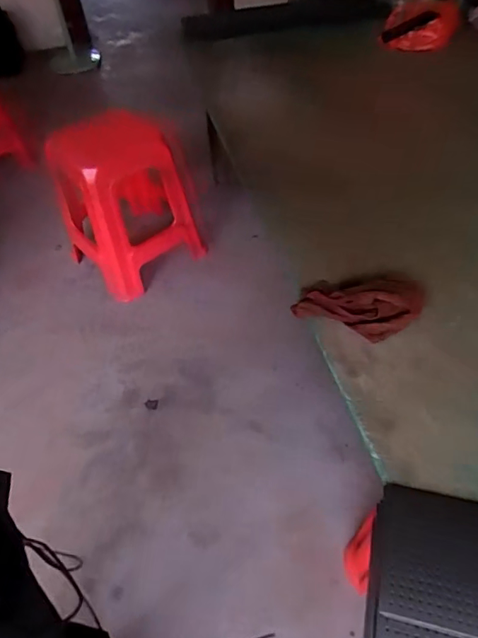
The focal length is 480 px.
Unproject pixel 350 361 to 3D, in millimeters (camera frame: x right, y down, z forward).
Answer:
(158, 60, 676)

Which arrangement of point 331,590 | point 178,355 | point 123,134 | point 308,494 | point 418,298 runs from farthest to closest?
point 178,355, point 123,134, point 308,494, point 331,590, point 418,298

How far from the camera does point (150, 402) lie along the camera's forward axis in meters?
1.302

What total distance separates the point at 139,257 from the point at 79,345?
33.1 centimetres

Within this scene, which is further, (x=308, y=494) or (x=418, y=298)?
(x=308, y=494)

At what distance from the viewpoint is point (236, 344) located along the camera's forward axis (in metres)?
1.407

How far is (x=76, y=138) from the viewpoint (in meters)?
1.304

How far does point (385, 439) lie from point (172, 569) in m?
0.668

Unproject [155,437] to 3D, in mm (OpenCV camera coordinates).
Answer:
(-216, 308, 1240)

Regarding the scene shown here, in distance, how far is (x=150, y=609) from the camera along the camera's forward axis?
981 millimetres

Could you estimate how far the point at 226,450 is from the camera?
1209mm

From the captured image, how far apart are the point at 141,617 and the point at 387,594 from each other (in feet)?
2.315

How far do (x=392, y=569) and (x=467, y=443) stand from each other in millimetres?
197

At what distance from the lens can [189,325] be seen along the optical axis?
1.473 meters

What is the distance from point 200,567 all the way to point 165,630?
131 millimetres

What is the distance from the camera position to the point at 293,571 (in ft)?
3.298

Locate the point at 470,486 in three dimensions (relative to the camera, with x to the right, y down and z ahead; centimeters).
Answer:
(26.8, 19.4, 55.2)

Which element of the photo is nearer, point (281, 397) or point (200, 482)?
point (200, 482)

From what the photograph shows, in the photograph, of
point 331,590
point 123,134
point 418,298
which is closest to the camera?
point 418,298

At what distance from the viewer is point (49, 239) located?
1.734 meters

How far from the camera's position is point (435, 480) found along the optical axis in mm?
559

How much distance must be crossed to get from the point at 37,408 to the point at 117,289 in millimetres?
423
